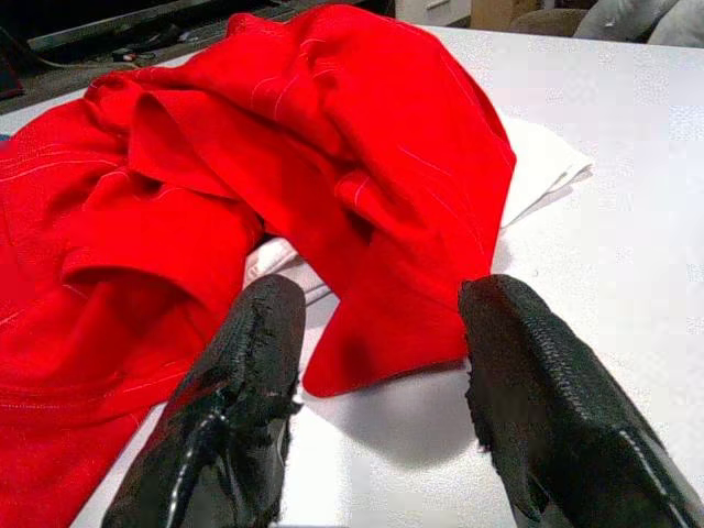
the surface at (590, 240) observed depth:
25.9 cm.
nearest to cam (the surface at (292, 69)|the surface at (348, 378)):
The surface at (348, 378).
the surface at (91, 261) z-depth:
19.0 cm.
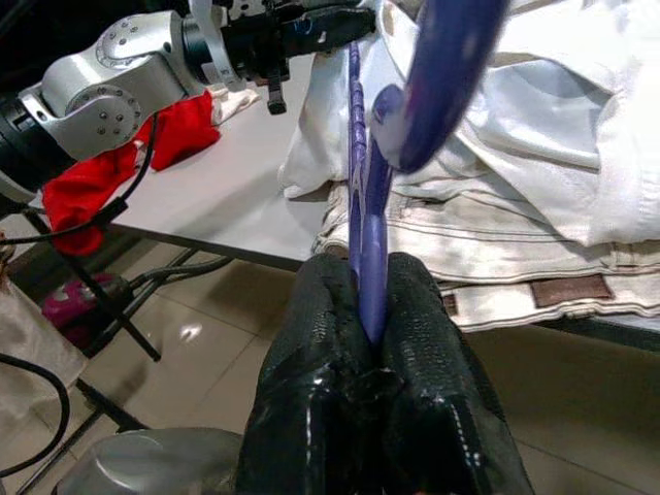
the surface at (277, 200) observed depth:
42.7 cm.
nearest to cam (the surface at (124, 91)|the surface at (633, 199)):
The surface at (633, 199).
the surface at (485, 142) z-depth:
26.4 cm.
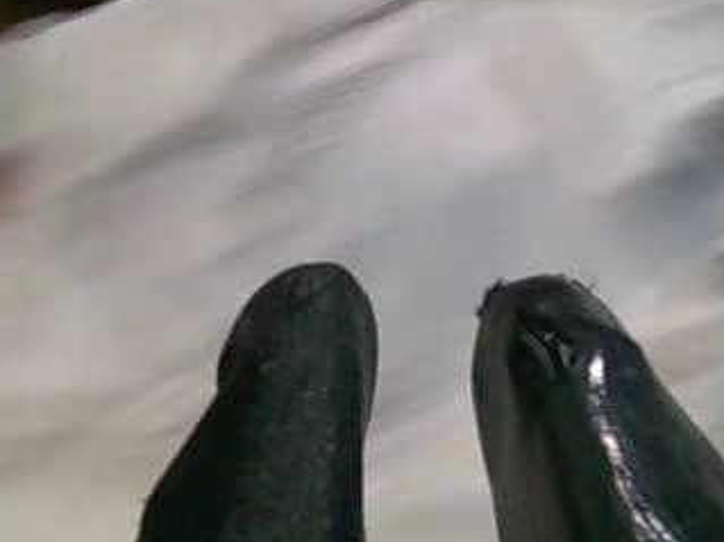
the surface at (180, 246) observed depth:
24.3 cm.
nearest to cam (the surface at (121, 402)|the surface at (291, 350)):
The surface at (291, 350).
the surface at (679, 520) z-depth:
6.3 cm.
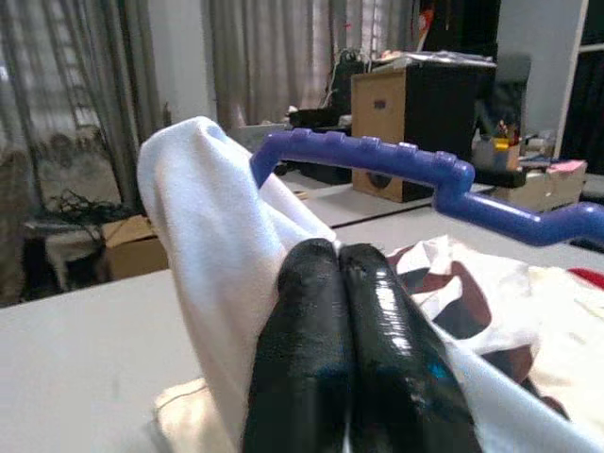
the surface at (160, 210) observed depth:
11.7 cm.
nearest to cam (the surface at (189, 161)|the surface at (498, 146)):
The surface at (189, 161).
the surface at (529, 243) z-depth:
8.4 cm.
